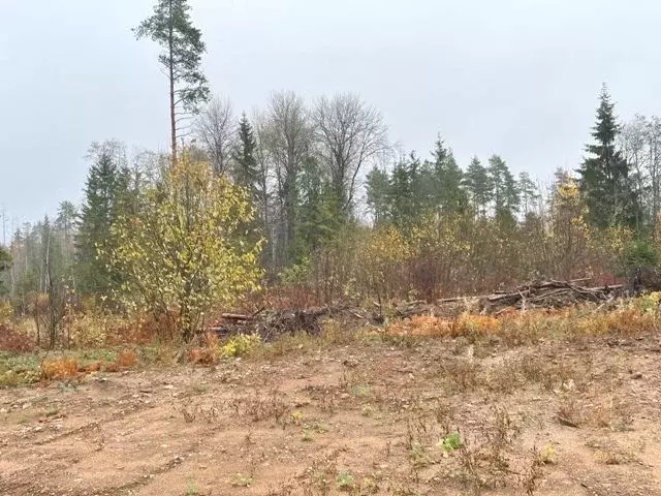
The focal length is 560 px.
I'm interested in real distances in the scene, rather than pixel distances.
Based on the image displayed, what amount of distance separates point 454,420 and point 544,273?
14366mm

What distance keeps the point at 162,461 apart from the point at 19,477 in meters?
1.00

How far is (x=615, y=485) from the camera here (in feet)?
11.4

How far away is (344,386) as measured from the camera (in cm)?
610

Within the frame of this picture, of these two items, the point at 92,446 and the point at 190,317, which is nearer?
the point at 92,446

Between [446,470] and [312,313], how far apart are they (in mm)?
7423

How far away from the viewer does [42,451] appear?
4590 mm

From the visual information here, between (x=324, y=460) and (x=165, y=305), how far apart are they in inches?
253

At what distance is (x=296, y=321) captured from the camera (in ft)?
35.3

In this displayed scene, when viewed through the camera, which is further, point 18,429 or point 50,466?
point 18,429

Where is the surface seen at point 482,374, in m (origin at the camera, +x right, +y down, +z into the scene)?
(1.66, 1.38, 6.09)

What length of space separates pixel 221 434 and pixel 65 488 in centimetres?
130

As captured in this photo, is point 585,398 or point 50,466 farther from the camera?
point 585,398

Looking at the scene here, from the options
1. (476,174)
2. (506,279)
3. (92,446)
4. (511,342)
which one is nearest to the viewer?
(92,446)

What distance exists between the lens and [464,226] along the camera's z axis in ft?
68.3

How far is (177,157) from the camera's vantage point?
10.6 m

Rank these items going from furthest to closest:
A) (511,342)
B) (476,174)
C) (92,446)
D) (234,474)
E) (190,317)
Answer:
(476,174), (190,317), (511,342), (92,446), (234,474)

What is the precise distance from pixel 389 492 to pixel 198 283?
6.85 meters

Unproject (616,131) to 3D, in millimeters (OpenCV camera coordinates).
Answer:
(17663, -7186, 34594)

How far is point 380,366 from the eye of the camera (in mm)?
6938

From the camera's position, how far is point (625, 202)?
34375mm

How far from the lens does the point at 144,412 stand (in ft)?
18.3

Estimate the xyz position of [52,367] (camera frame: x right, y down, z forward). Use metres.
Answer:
(-3.66, 1.57, 7.35)
